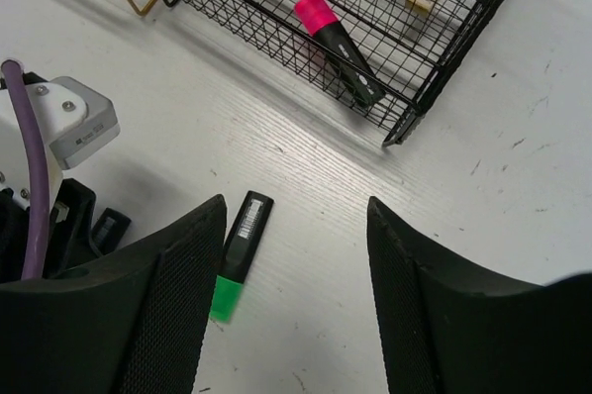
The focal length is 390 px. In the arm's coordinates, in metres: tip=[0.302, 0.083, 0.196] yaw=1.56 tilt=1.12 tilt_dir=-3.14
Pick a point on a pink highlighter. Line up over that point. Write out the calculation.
Pink highlighter: pixel (315, 13)
Spot straight below the gripper: (309, 232)
Offset right in the image ~ 0.003 m
Offset up in the image ~ 0.169 m
Image right, in the arm's axes = (cos(yaw), sin(yaw)) = (cos(1.56), sin(1.56)) = (0.011, 1.000)
Image up, in the arm's axes = (-sin(yaw), cos(yaw)) = (-1.000, 0.011)
Move = offset right * image right + offset up * image up = 0.003 * (0.011, 1.000) + 0.169 * (-1.000, 0.011) = (-0.169, 0.005) m
Goal = tip + move = (0.302, 0.083) + (-0.169, 0.005) = (0.133, 0.088) m
Distance to move = sqrt((-0.169)**2 + 0.005**2) = 0.169 m
Lined up before the move (within 0.02 m)? 0.169 >= 0.02, so no
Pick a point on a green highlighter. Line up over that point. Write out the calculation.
Green highlighter: pixel (246, 231)
Spot straight below the gripper: (309, 232)
Offset right in the image ~ -0.051 m
Offset up in the image ~ 0.000 m
Image right, in the arm's axes = (cos(yaw), sin(yaw)) = (cos(1.56), sin(1.56)) = (0.011, 1.000)
Image up, in the arm's axes = (-sin(yaw), cos(yaw)) = (-1.000, 0.011)
Move = offset right * image right + offset up * image up = -0.051 * (0.011, 1.000) + 0.000 * (-1.000, 0.011) = (-0.001, -0.051) m
Goal = tip + move = (0.302, 0.083) + (-0.001, -0.051) = (0.301, 0.032) m
Distance to move = sqrt((-0.001)**2 + (-0.051)**2) = 0.051 m
Lined up before the move (within 0.02 m)? 0.051 >= 0.02, so no
